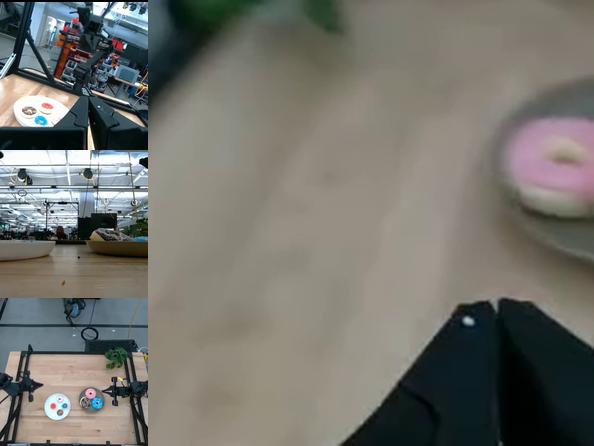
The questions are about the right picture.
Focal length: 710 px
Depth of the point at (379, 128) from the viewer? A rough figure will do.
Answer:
around 57 centimetres
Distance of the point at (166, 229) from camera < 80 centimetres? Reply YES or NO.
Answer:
YES
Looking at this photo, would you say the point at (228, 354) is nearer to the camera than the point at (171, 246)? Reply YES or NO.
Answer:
YES
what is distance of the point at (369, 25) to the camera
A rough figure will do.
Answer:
around 69 centimetres
